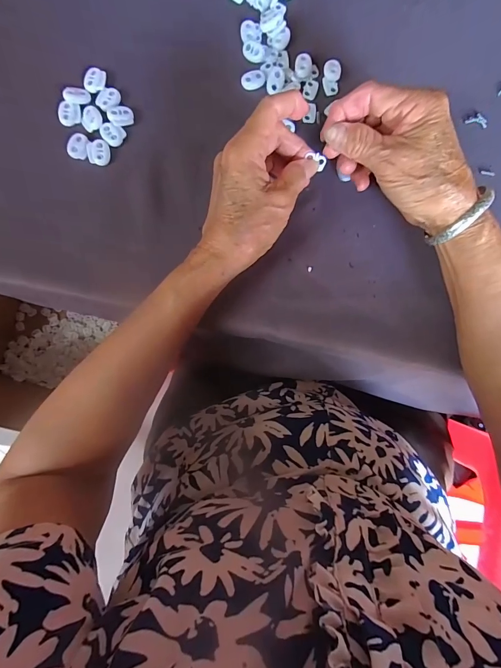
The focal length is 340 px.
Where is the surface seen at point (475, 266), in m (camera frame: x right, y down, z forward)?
(0.172, -0.052, 0.258)

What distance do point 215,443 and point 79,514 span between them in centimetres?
12.0

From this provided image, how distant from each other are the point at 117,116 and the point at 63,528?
0.331m

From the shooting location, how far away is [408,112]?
0.236 m

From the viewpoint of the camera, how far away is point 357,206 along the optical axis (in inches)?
12.28

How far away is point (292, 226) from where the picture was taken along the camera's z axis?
12.19 inches

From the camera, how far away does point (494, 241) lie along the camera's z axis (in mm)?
246

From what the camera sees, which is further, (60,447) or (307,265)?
(307,265)

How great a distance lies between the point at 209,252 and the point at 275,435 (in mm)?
166

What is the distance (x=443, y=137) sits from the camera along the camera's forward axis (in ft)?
0.766

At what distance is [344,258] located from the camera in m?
0.310

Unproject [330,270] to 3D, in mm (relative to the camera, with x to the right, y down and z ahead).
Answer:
(73, -58, 308)

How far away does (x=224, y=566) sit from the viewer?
18.4 centimetres

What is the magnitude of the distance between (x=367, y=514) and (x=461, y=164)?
0.818 ft

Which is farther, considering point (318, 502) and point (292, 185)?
point (292, 185)

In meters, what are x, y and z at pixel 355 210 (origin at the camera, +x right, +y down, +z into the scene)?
(0.097, -0.115, 0.312)

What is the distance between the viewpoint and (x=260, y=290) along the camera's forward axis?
306 mm

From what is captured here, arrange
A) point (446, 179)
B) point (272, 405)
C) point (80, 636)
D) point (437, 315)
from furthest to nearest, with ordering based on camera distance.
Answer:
point (272, 405), point (437, 315), point (446, 179), point (80, 636)

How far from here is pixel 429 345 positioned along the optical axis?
12.21 inches

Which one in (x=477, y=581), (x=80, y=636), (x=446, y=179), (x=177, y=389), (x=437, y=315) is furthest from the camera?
(x=177, y=389)

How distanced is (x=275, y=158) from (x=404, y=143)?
0.328 ft

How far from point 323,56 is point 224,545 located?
416mm

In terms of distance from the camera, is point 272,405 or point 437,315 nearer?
point 437,315
